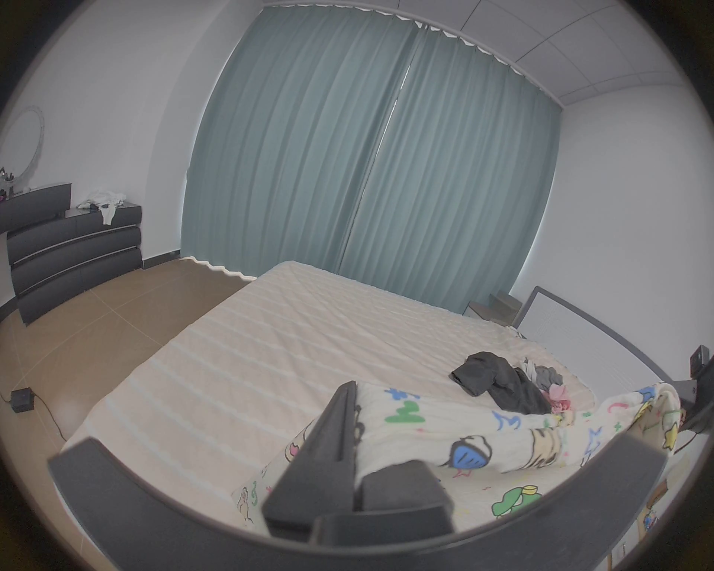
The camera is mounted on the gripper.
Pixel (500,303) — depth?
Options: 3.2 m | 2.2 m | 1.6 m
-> 1.6 m
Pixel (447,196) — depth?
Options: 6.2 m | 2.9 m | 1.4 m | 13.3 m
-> 1.4 m
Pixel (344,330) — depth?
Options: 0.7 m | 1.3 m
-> 0.7 m
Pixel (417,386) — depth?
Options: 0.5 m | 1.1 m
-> 0.5 m
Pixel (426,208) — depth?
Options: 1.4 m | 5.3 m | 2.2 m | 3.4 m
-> 1.4 m
